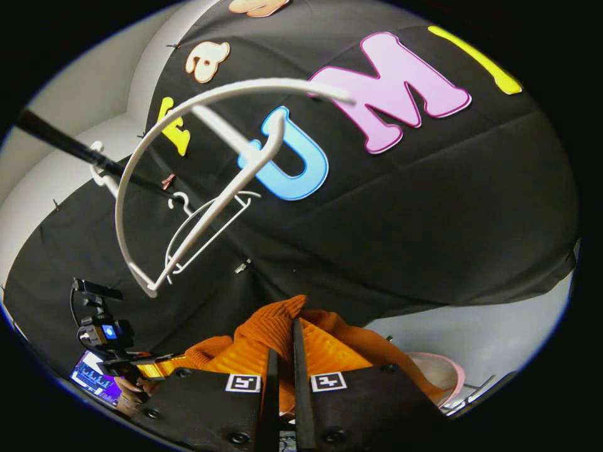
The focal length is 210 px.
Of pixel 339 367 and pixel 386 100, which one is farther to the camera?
pixel 386 100

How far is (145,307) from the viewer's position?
0.697 metres

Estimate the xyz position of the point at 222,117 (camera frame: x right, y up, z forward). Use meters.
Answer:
(-0.258, 0.427, 0.552)

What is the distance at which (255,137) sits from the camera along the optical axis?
0.561m

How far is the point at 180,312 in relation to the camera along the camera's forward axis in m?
0.794

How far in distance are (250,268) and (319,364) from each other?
1043mm

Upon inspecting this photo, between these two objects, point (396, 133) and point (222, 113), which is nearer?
point (396, 133)

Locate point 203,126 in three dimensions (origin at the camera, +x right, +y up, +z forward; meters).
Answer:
(-0.360, 0.437, 0.610)

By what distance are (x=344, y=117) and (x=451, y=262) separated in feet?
1.901

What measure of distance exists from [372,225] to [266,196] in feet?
1.247

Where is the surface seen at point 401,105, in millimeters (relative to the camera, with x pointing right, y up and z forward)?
(233, 307, 333)

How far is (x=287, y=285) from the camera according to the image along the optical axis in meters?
1.012

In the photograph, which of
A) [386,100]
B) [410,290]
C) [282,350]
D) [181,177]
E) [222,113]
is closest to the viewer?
[282,350]

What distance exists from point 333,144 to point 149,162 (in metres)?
1.067

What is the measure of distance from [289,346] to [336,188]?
0.511 metres

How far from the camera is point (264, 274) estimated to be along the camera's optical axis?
3.470ft

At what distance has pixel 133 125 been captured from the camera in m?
0.858

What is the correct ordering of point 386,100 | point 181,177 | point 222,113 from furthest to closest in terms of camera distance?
1. point 181,177
2. point 222,113
3. point 386,100

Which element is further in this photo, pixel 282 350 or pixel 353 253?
pixel 353 253

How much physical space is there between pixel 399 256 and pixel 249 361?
2.054ft

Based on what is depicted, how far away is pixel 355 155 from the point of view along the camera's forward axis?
469 mm

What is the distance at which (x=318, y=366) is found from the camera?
0.074 meters

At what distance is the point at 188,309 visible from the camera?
0.822m
